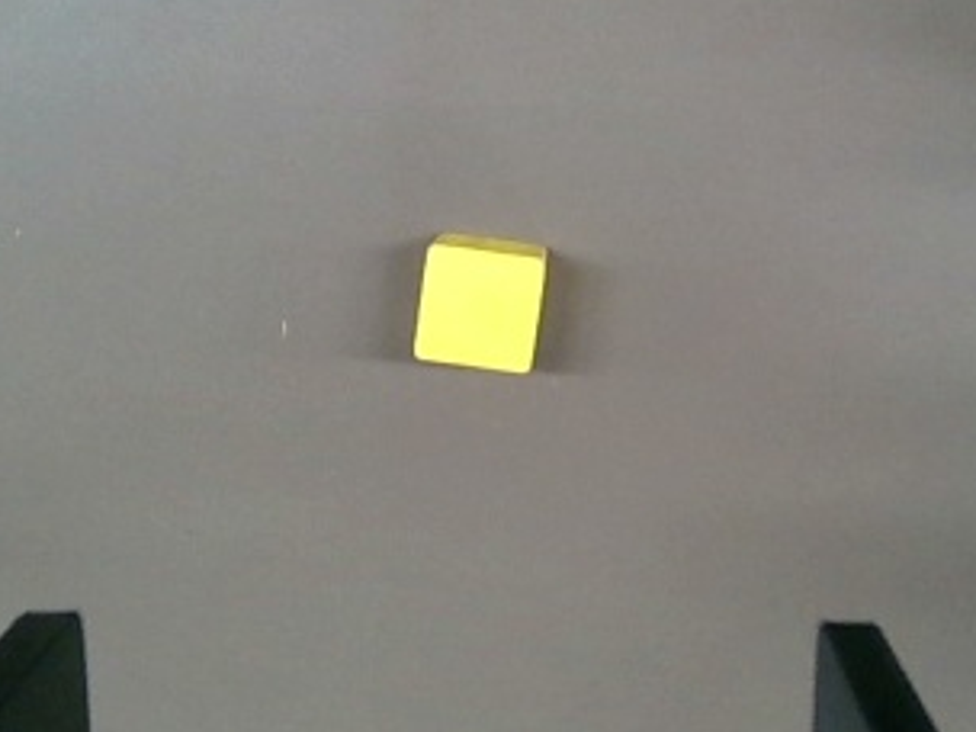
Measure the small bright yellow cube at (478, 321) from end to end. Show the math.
True size ≈ 5.5 cm
Opposite edges: (472, 368), (489, 237)
Size in pixels = √((489 - 472)² + (368 - 237)²) = 132 px
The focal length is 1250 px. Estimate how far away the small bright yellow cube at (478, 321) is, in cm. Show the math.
Distance = focal length · true size / size in pixels = 1250 · 5.5 / 132 = 52.1 cm
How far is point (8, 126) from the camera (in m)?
0.569
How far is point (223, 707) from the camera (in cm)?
58.7
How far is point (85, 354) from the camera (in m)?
0.576
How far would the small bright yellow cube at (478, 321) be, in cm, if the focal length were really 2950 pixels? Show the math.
Distance = focal length · true size / size in pixels = 2950 · 5.5 / 132 = 122.9 cm
